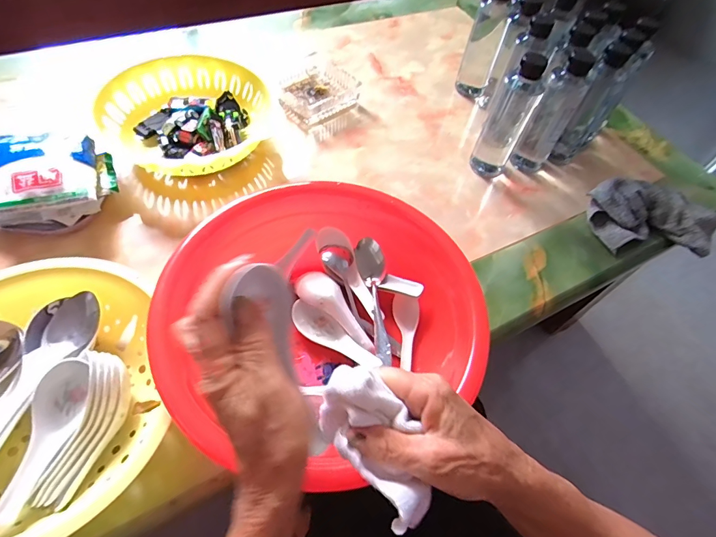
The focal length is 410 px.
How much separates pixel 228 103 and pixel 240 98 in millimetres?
20

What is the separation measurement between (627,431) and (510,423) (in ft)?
0.979

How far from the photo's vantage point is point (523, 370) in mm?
1161

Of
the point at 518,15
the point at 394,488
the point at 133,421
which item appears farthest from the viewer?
the point at 518,15

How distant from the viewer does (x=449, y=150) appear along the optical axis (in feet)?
2.178

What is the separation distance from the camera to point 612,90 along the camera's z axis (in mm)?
575

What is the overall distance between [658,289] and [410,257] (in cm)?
102.4

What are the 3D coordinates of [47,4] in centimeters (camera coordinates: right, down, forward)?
(-75.2, -63.9, 99.2)

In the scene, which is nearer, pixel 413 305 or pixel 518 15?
pixel 413 305

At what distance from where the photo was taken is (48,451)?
349mm

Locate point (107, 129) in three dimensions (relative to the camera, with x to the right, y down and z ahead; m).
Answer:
(-0.339, -0.189, 0.554)

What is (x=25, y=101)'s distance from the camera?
24.83 inches

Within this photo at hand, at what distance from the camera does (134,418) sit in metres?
0.394

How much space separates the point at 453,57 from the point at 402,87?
15.2cm

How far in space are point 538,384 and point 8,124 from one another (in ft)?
4.239

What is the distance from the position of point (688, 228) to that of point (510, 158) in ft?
0.889

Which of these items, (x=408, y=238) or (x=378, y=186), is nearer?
(x=408, y=238)

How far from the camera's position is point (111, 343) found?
0.432m

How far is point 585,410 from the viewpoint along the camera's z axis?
3.736 ft

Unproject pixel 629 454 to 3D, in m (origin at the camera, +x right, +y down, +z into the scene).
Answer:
(0.750, 0.513, 1.127)

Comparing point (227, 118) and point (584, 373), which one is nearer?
point (227, 118)

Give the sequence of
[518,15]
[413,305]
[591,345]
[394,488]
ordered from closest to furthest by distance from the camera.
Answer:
[394,488]
[413,305]
[518,15]
[591,345]

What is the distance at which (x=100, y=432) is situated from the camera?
36.4cm
